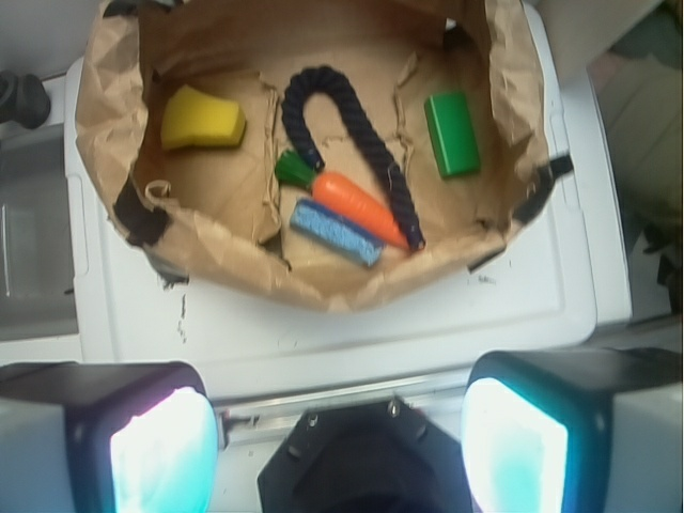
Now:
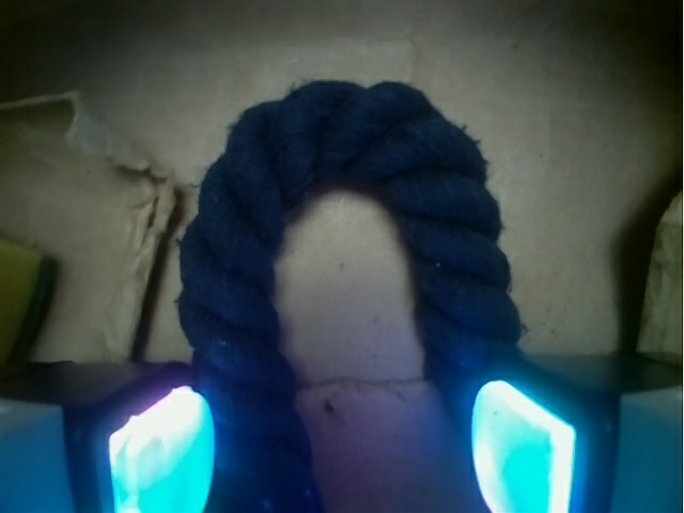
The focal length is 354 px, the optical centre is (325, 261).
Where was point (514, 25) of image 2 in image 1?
[360, 42]
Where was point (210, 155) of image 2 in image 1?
[285, 84]
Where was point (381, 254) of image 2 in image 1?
[331, 105]
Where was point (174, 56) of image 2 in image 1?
[273, 60]
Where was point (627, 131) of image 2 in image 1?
[395, 66]
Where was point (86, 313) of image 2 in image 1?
[258, 126]
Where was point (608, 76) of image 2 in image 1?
[389, 51]
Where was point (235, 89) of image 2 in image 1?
[290, 67]
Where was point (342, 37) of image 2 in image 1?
[316, 52]
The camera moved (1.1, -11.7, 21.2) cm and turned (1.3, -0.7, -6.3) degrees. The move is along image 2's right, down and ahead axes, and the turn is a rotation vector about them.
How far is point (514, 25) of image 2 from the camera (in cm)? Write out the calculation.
Same point in image 1: (360, 42)
Lens distortion: too large to triangulate
Depth by eye ≈ 7.0 cm
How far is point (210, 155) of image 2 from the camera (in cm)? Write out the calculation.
Same point in image 1: (285, 84)
Lens distortion: small
With the camera's turn undone = (285, 84) rotated by (-1.3, 0.7, 6.3) degrees = (309, 91)
Parallax in x = 309 − 210 = 99 px
Pixels from centre = 309 − 325 = -16 px
Depth = (focal length × move right − pixels from centre × move ahead) / parallax = (354 × 1.1 − (-16) × 21.2) / 99 = (389.4 − (-339.2)) / 99 = 728.6 / 99 = 7.4 cm
